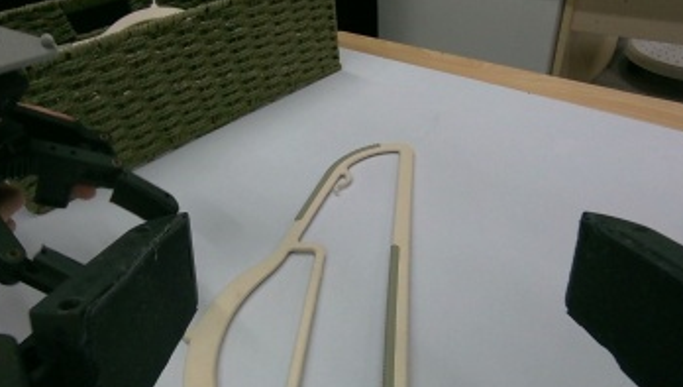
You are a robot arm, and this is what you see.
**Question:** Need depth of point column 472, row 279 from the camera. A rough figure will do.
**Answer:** 263 millimeters

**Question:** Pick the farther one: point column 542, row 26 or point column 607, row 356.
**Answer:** point column 542, row 26

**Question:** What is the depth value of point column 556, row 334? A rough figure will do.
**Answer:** 227 millimeters

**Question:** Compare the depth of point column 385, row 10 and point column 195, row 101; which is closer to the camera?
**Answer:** point column 195, row 101

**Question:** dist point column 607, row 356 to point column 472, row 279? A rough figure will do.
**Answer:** 80 millimeters

